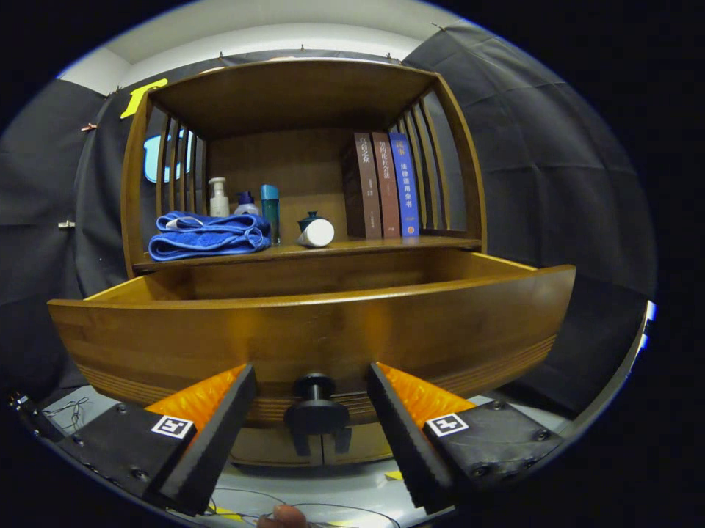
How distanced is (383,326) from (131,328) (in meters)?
0.193

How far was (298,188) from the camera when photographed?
1.972 ft

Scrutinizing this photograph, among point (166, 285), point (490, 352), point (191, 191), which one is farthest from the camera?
point (191, 191)

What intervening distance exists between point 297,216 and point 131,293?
471 millimetres

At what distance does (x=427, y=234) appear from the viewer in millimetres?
499

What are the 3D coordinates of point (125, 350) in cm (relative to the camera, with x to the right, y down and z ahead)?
(-18.7, 8.5, 12.1)

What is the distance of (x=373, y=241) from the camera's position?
0.394m

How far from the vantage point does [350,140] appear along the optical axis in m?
0.476

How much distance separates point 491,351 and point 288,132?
71.1cm

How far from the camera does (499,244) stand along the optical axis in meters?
0.815

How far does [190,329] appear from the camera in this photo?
13.0 centimetres

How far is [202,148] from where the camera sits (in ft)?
1.670

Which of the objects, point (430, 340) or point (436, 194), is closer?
point (430, 340)

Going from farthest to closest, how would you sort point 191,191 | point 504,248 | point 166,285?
point 504,248
point 191,191
point 166,285

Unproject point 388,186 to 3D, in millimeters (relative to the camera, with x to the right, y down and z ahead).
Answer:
(79, -185, 478)

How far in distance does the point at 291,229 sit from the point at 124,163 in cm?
45.6

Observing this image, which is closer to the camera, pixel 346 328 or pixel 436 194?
pixel 346 328

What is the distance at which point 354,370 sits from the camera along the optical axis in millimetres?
155

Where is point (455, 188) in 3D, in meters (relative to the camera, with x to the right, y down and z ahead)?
(0.427, -0.348, 0.867)

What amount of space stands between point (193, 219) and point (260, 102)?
0.347m

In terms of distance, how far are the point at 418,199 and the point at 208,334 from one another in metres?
0.478

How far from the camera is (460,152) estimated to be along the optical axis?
1.086ft

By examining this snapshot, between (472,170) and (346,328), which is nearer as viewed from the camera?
(346,328)
